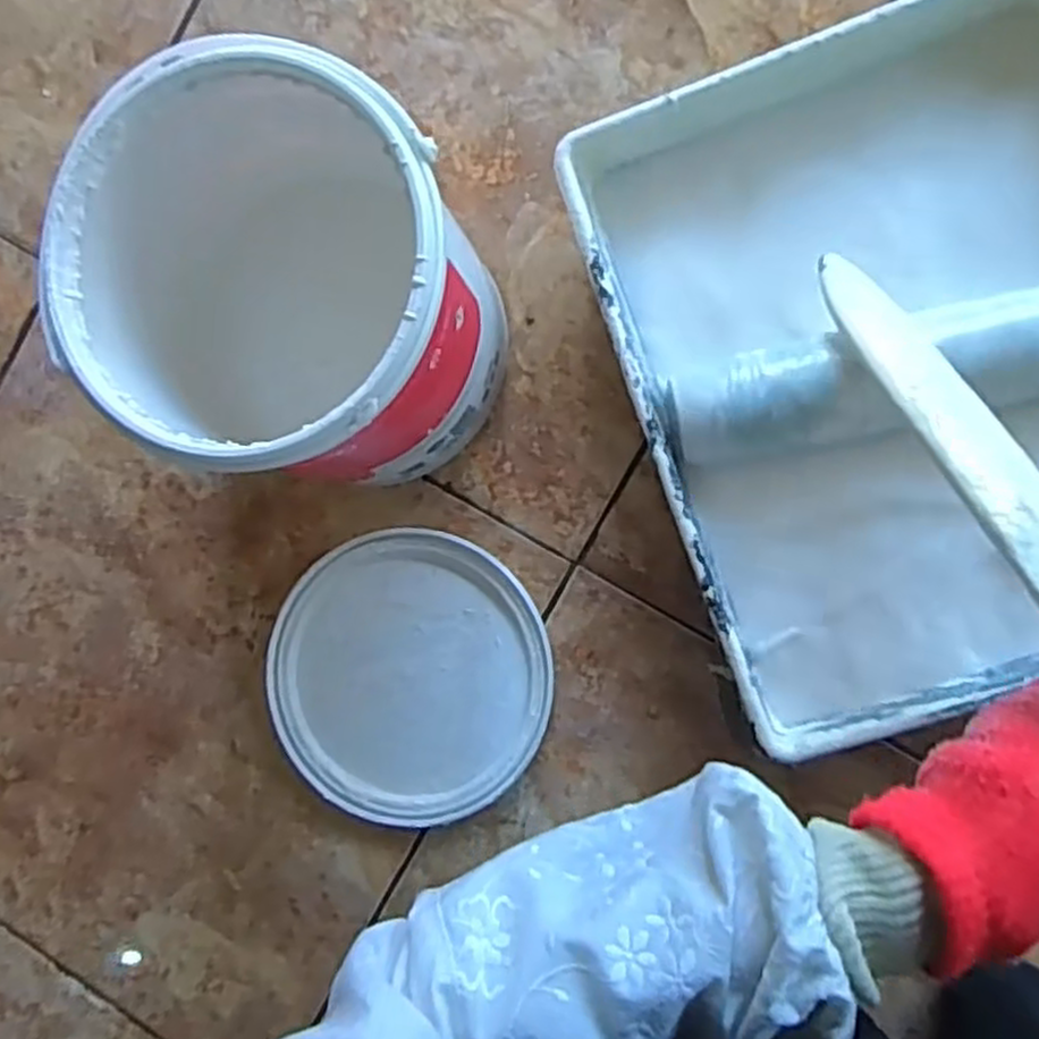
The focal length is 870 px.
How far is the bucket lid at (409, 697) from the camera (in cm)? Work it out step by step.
Edge pixels: (409, 527), (409, 830)
Physical size ≈ 18.7 cm
Size in the image = 830 - 527 = 303 px
Distance = focal length · physical size / size in the image = 870 · 18.7 / 303 = 53.7 cm
